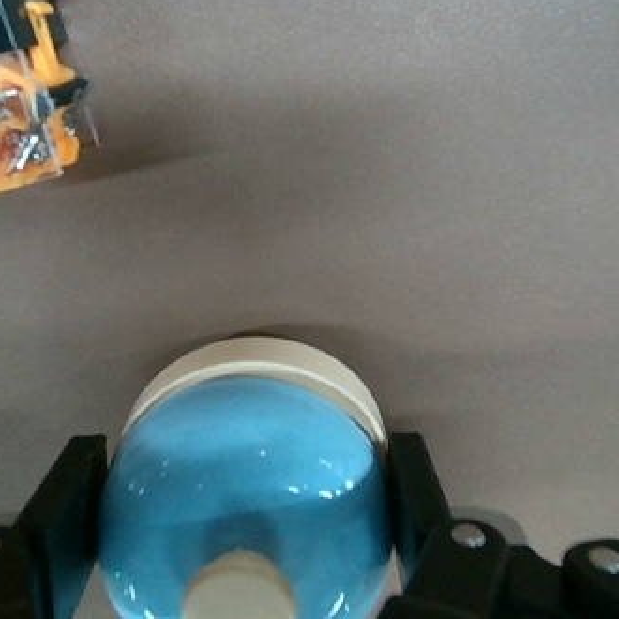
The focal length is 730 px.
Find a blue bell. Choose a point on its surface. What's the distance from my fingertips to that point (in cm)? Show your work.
Where the fingertips would meet: at (245, 466), depth ≈ 16.4 cm
Blue bell: at (244, 514), depth ≈ 12.4 cm
Forward = object depth − fingertip depth = 12.4 − 16.4 = -4.0 cm
Right of the fingertips ≈ 0.3 cm
Down from the fingertips ≈ -0.6 cm
Total distance = √(forward² + right² + down²) = √((-4.0)² + 0.3² + (-0.6)²) = 4.1 cm
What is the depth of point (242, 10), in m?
0.15
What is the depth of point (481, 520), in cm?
11.5
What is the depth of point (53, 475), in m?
0.14
